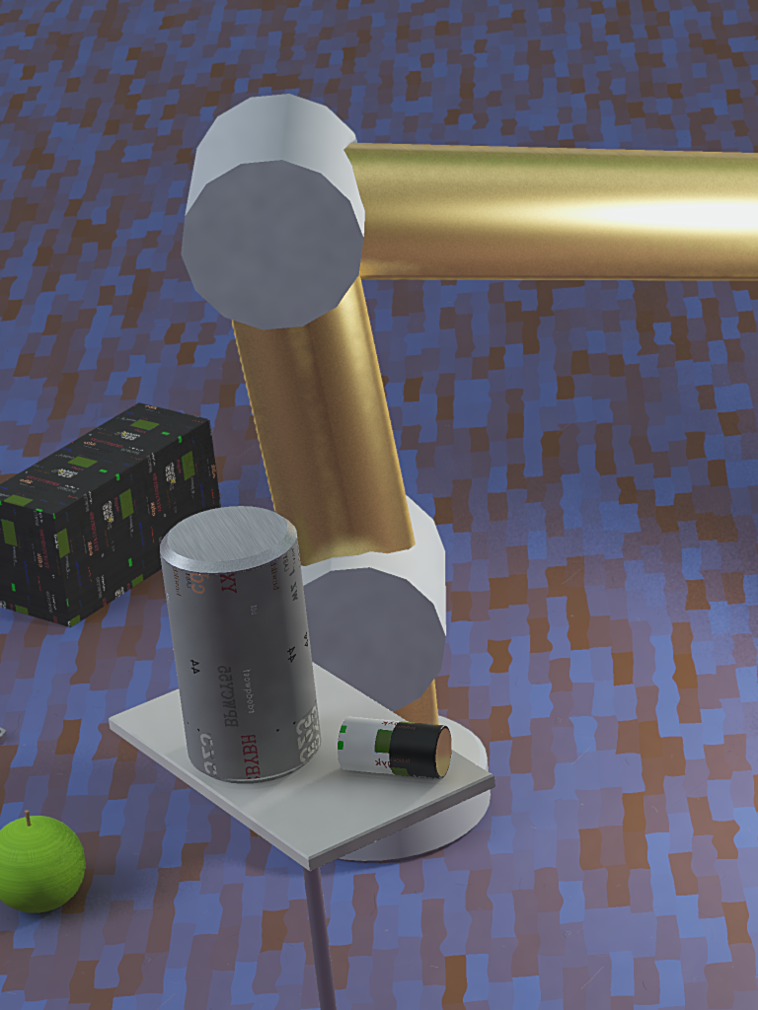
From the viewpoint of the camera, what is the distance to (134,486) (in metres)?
2.383

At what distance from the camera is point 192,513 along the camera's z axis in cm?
244.4

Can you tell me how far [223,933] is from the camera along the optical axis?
6.507 feet

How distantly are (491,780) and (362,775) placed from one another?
0.206 ft

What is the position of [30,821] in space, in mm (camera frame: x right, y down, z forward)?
(-213, 193, 2007)

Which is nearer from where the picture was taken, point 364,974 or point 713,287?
point 364,974

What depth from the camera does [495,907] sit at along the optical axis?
198.0 cm

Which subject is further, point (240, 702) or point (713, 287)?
point (713, 287)

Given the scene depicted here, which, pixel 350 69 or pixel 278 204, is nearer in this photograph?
pixel 278 204

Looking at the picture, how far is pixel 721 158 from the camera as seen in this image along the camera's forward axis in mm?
2037

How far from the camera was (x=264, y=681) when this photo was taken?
1.570 m

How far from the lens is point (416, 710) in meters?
2.032

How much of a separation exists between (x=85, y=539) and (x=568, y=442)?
1.376 feet

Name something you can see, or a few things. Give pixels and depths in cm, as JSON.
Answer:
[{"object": "battery", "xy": [395, 748], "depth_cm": 157.6}, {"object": "can", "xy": [241, 643], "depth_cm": 155.9}]

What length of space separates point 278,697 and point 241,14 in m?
2.146

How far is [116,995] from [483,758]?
0.953ft

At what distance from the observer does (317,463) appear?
194.5 cm

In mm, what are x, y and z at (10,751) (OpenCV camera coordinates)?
(-247, 165, 2207)
